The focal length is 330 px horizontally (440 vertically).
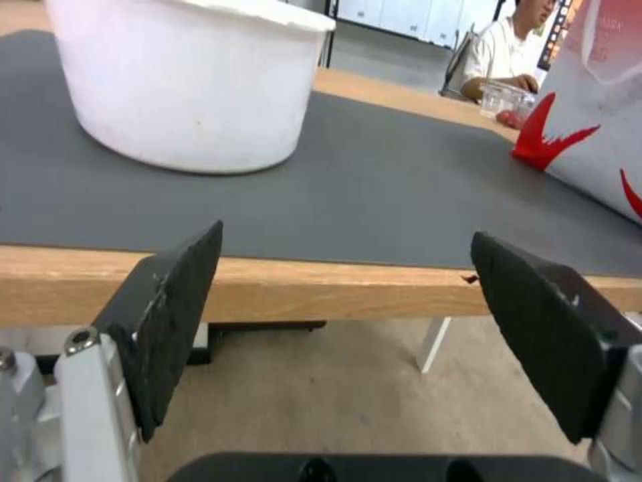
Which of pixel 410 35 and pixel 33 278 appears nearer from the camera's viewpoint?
pixel 33 278

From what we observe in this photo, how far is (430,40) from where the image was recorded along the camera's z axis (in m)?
3.03

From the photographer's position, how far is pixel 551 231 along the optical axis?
0.33 metres

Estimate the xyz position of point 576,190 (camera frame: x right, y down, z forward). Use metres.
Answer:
(0.372, -0.057, 0.468)

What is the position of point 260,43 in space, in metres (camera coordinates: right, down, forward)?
(-0.040, -0.100, 0.218)

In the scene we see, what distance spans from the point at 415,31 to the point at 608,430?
332.2 cm

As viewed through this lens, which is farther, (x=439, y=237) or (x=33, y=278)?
(x=439, y=237)

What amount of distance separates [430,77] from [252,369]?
119.68 inches

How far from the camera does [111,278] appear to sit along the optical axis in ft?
0.53

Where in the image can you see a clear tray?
(506, 102)

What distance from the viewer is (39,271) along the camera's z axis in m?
0.15

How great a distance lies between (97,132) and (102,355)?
8.57 inches

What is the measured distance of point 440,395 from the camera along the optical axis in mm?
1228

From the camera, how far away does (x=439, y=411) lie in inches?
46.21

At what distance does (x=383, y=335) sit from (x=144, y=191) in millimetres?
1275

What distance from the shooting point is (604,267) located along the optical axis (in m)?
0.30

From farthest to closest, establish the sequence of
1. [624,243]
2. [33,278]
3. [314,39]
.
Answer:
[624,243]
[314,39]
[33,278]

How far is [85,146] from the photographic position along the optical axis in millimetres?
244

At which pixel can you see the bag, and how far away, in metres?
(596, 113), 0.405 metres
